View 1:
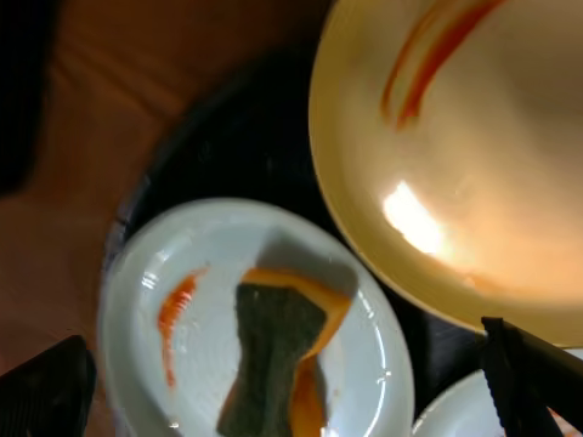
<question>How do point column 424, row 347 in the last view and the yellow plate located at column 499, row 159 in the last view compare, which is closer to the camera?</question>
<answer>The yellow plate located at column 499, row 159 in the last view.</answer>
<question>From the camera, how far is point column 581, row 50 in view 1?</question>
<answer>Approximately 0.144 m.</answer>
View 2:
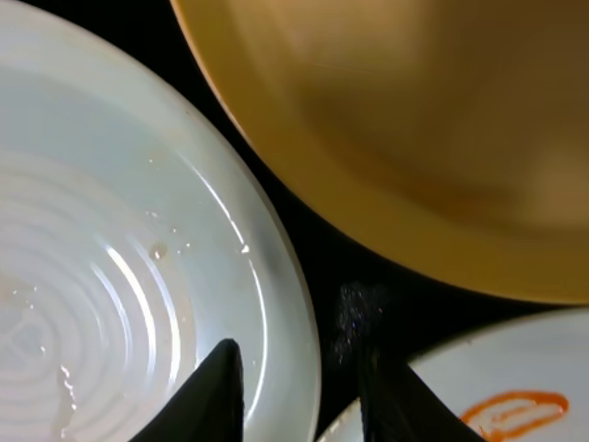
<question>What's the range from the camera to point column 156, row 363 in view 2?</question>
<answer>Approximately 0.128 m.</answer>
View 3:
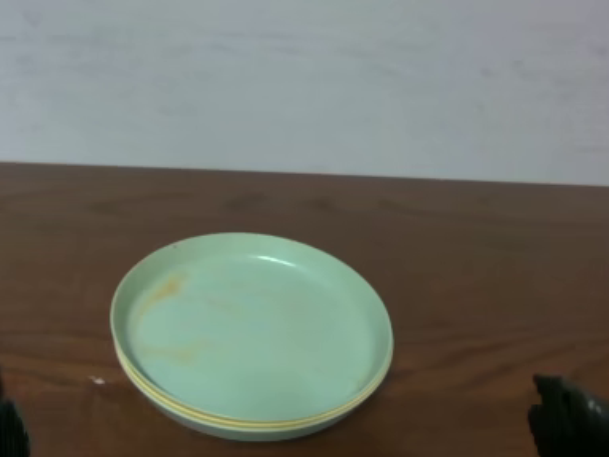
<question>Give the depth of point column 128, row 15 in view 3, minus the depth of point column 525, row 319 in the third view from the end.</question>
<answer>0.336 m.</answer>
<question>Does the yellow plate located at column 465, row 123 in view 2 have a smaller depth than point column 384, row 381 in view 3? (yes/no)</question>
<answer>Yes.</answer>
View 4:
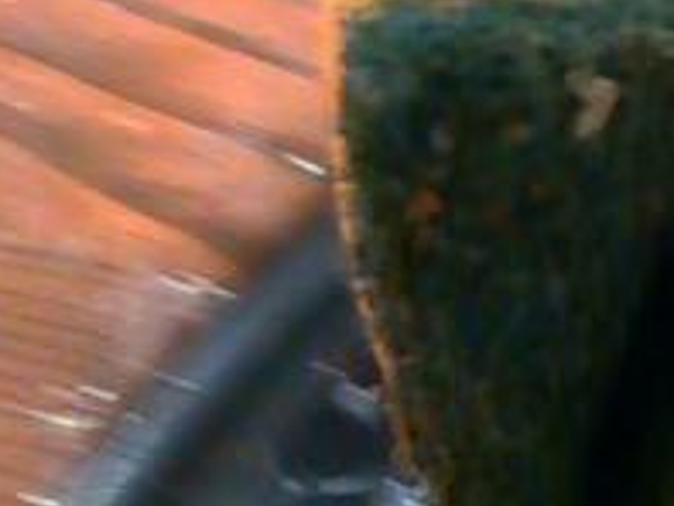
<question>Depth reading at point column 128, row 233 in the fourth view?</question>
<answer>Approximately 0.201 m.</answer>
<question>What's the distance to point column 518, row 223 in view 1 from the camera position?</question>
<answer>Approximately 0.167 m.</answer>
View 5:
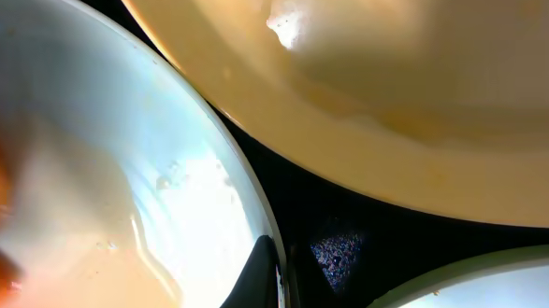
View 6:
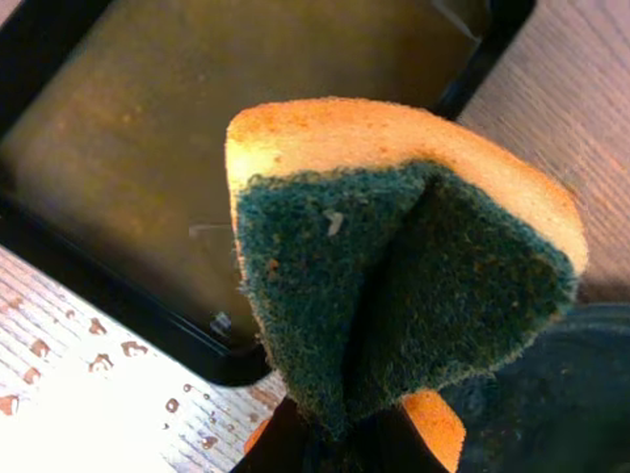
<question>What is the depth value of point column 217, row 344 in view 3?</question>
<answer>Approximately 0.333 m.</answer>
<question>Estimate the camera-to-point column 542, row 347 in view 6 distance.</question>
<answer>Approximately 0.258 m.</answer>
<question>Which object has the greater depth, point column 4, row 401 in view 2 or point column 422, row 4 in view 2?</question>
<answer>Point column 4, row 401 in view 2.</answer>
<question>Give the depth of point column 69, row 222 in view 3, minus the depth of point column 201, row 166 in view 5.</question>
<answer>0.371 m.</answer>
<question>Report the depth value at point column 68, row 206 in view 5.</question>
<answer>Approximately 0.111 m.</answer>
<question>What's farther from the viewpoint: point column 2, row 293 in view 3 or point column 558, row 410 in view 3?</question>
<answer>Point column 2, row 293 in view 3.</answer>
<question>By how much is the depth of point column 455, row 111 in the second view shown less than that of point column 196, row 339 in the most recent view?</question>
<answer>0.126 m.</answer>
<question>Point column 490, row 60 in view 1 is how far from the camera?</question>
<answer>Approximately 0.154 m.</answer>
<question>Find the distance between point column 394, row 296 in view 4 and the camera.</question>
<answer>Approximately 0.067 m.</answer>
